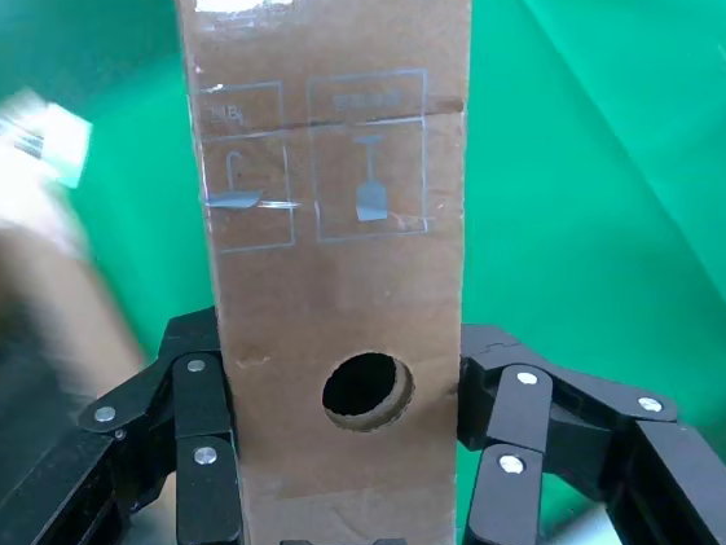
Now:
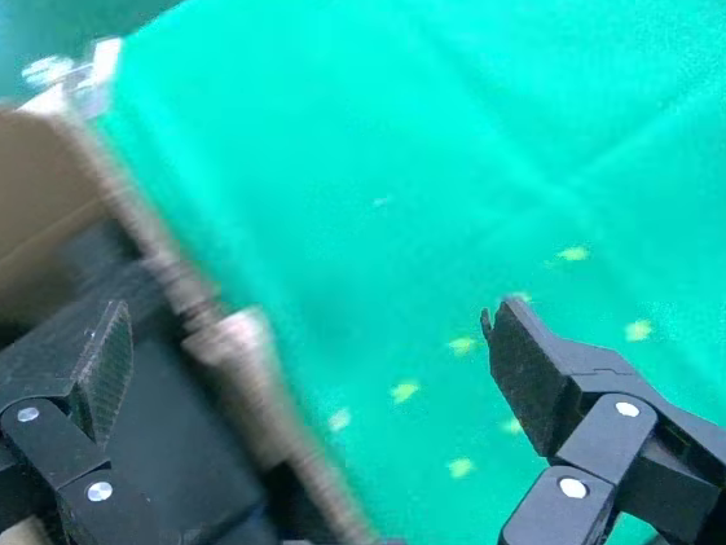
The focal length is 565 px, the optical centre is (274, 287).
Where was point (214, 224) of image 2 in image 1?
[129, 240]
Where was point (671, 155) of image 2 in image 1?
[531, 208]
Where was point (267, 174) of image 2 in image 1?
[178, 197]
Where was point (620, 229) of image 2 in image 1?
[476, 271]
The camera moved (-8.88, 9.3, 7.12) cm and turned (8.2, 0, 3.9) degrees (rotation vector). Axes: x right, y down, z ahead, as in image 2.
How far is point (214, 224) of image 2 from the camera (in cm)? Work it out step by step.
Match in image 1: (129, 240)
Lens distortion: small
Corrected for the turn = (129, 240) rotated by (-8.2, 0, -3.9) degrees = (129, 331)
Disparity in y = 331 − 224 = 107 px
Pixels from centre = 331 − 287 = 44 px
Depth = (focal length × move down − pixels from centre × move ahead) / disparity = (565 × 9.3 − 44 × 7.12) / 107 = (5254.5 − 313.28) / 107 = 4941.22 / 107 = 46.2 cm
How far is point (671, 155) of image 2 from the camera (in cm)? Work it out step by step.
Match in image 1: (531, 208)
Lens distortion: small
Corrected for the turn = (531, 208) rotated by (-8.2, 0, -3.9) degrees = (525, 272)
Disparity in x = 525 − 671 = -146 px
Pixels from centre = 525 − 274 = 251 px
Depth = (focal length × move right − pixels from centre × move ahead) / disparity = (565 × (-8.88) − 251 × 7.12) / (-146) = (-5017.2 − 1787.12) / (-146) = -6804.32 / (-146) = 46.6 cm
